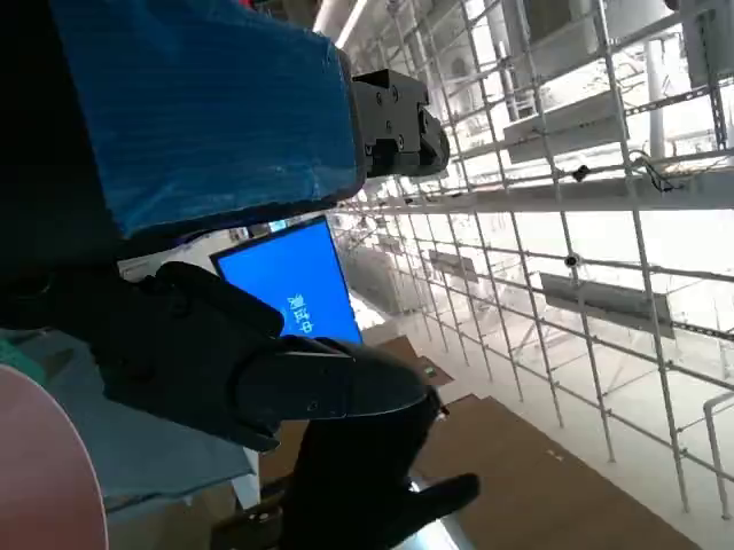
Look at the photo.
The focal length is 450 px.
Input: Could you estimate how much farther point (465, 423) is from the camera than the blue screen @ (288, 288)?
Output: 8.0 feet
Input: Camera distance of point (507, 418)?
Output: 12.4 feet
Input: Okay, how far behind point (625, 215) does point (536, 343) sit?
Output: 4.3 feet
